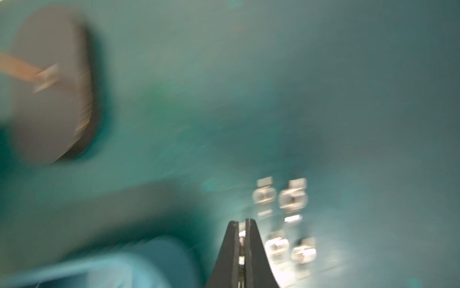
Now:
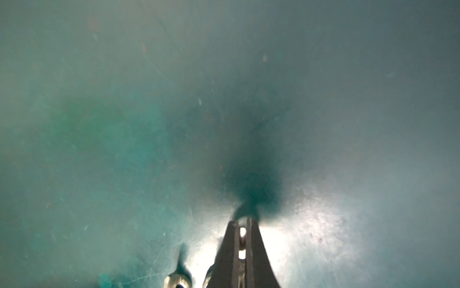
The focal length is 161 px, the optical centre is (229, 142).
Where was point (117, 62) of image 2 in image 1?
[244, 54]
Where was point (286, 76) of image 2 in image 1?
[351, 75]
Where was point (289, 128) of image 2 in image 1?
[350, 105]
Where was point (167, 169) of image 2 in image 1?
[265, 119]
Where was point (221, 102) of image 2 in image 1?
[307, 84]
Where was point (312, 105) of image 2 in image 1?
[366, 94]
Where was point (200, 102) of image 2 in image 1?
[294, 83]
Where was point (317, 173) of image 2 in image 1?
[367, 135]
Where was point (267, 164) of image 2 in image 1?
[334, 125]
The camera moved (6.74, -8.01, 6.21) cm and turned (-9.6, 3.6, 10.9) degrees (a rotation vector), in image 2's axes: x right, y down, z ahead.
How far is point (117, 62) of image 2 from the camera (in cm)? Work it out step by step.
Match in image 1: (244, 54)
Lens distortion: small, but non-square pixels can throw off triangulation
Depth by eye ≈ 12.0 cm
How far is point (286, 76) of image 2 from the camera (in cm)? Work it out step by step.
Match in image 1: (351, 75)
Lens distortion: small
With the camera's turn undone = (351, 75) rotated by (9.6, -3.6, -10.9) degrees = (329, 22)
Parallax in y = 22 − 76 = -54 px
Pixels from centre = 22 − 142 = -120 px
Depth = (focal length × move down − pixels from centre × move ahead) ÷ parallax = (161 × (-8.01) − (-120) × 6.21) ÷ (-54) = (-1289.61 − (-745.2)) ÷ (-54) = -544.41 ÷ (-54) = 10.1 cm
